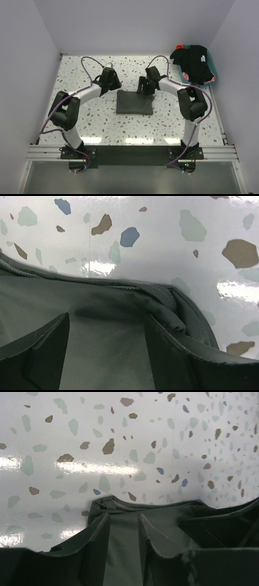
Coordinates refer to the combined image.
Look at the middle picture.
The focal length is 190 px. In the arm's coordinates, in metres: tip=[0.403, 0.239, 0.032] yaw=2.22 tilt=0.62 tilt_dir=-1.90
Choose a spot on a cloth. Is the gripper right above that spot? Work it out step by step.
Cloth: at (109, 368)
Spot straight below the gripper: (109, 312)
Gap right in the image ≈ -0.003 m
Gap up in the image ≈ -0.063 m
Image right, in the arm's axes = (cos(yaw), sin(yaw)) = (cos(2.22), sin(2.22)) = (-0.605, 0.797)
Image up, in the arm's axes = (-sin(yaw), cos(yaw)) = (-0.797, -0.605)
Move = gap right × image right + gap up × image up = -0.003 × (-0.605, 0.797) + (-0.063) × (-0.797, -0.605) = (0.052, 0.036) m
Target = tip + move = (0.403, 0.239) + (0.052, 0.036) = (0.455, 0.275) m
Distance to move = √(0.052² + 0.036²) = 0.063 m
Lined up (within 0.02 m)? 0.063 ≥ 0.02, so no
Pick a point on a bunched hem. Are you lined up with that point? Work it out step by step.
Bunched hem: at (167, 308)
Spot straight below the gripper: (109, 312)
Gap right in the image ≈ 0.044 m
Gap up in the image ≈ 0.013 m
Image right, in the arm's axes = (cos(yaw), sin(yaw)) = (cos(2.22), sin(2.22)) = (-0.605, 0.797)
Image up, in the arm's axes = (-sin(yaw), cos(yaw)) = (-0.797, -0.605)
Move = gap right × image right + gap up × image up = 0.044 × (-0.605, 0.797) + 0.013 × (-0.797, -0.605) = (-0.037, 0.027) m
Target = tip + move = (0.403, 0.239) + (-0.037, 0.027) = (0.366, 0.266) m
Distance to move = √((-0.037)² + 0.027²) = 0.046 m
Lined up (within 0.02 m)? 0.046 ≥ 0.02, so no
